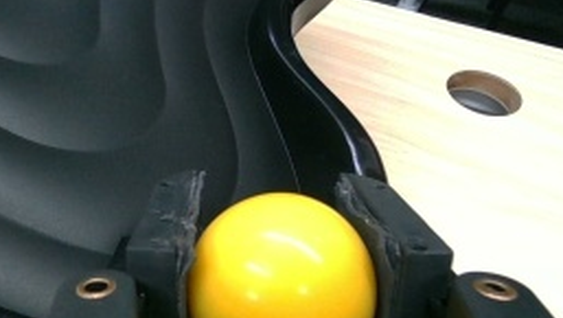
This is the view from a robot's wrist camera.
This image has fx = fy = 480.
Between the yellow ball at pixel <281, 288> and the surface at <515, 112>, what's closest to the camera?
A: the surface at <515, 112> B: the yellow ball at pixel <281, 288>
B
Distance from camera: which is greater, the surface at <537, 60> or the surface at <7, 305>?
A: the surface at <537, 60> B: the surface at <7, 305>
A
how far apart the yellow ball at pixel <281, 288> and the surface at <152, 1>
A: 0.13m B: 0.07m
A
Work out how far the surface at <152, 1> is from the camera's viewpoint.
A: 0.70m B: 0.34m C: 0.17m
C
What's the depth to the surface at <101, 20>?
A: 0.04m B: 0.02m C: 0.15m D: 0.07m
C
